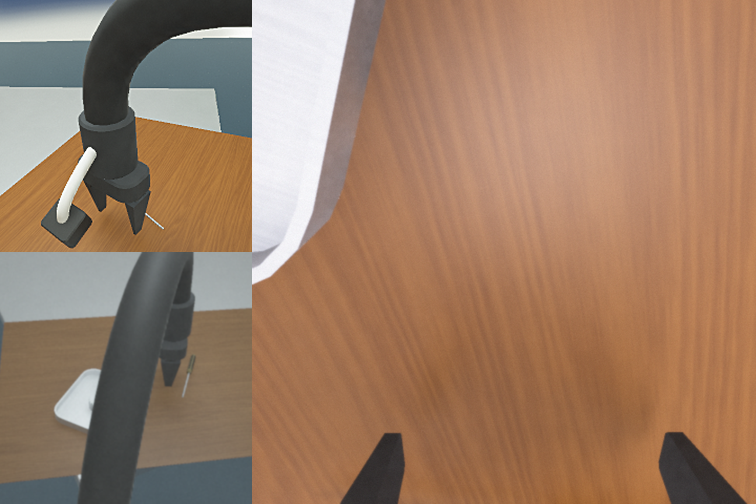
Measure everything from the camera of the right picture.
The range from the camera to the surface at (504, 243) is 3 inches.
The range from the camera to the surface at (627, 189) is 3 inches.
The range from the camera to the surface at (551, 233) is 3 inches.
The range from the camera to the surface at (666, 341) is 4 inches.
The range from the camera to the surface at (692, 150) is 3 inches.
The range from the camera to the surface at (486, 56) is 3 inches.
